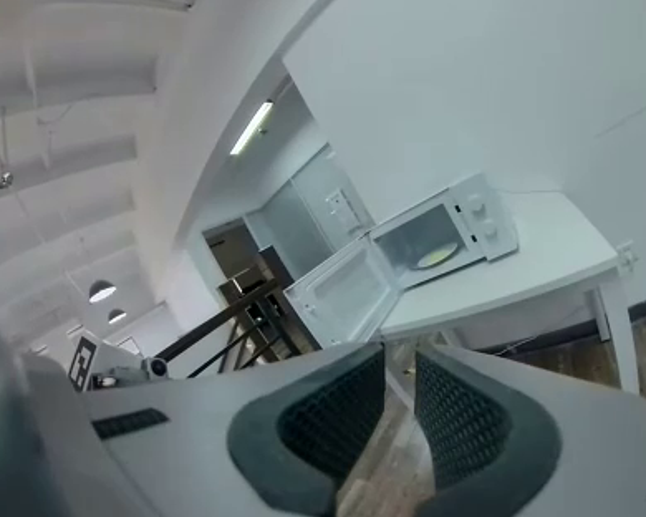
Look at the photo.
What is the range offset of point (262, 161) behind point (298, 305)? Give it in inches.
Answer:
142.3 in.
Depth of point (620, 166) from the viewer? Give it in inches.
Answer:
17.8 in.
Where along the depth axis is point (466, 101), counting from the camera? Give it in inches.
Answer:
29.8 in.
